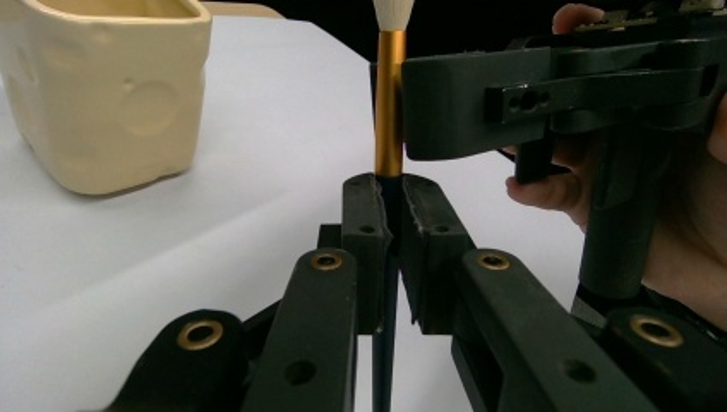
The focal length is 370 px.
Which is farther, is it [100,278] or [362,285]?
[100,278]

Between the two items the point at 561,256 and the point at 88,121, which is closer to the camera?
the point at 88,121

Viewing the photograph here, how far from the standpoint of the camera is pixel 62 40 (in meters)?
0.154

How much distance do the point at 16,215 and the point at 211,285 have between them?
0.355ft

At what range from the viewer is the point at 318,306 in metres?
0.061

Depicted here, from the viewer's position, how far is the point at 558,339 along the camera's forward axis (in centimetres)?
5.4

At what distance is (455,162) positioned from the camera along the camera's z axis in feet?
1.373

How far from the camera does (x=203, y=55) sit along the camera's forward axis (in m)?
0.203

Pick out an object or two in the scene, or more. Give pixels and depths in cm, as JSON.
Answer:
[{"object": "cup", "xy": [103, 95], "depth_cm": 17.6}]

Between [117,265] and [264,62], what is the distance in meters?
0.297

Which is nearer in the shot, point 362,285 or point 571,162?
point 362,285

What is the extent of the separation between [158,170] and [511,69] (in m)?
0.217

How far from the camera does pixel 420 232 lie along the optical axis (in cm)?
8.3

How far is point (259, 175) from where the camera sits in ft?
0.947

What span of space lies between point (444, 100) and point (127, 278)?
7.46 inches

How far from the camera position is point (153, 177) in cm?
23.5

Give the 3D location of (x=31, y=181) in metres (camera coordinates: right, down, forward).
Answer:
(-0.193, -0.015, 0.214)

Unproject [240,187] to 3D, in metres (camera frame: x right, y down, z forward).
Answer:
(-0.090, -0.013, 0.272)
